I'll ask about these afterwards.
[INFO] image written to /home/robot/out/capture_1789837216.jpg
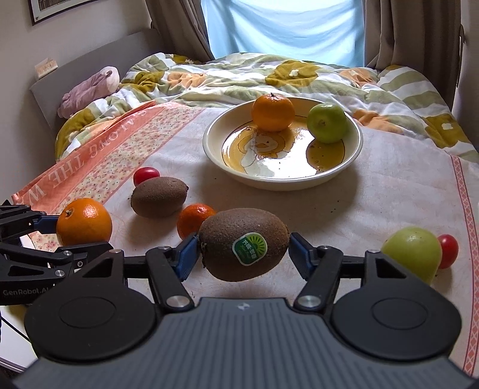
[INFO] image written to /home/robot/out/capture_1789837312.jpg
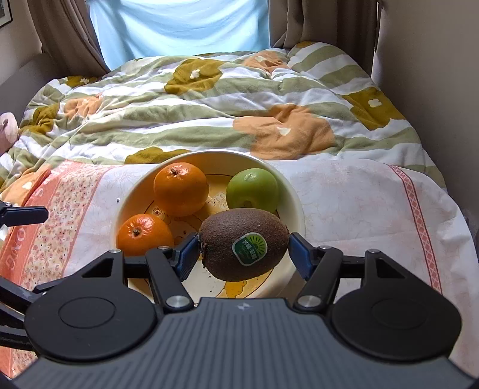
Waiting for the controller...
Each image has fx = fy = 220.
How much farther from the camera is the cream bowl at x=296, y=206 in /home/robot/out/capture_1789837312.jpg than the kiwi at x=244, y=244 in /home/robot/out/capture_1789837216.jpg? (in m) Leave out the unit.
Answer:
0.093
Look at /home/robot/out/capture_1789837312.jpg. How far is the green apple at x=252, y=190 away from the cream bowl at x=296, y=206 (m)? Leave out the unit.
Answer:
0.046
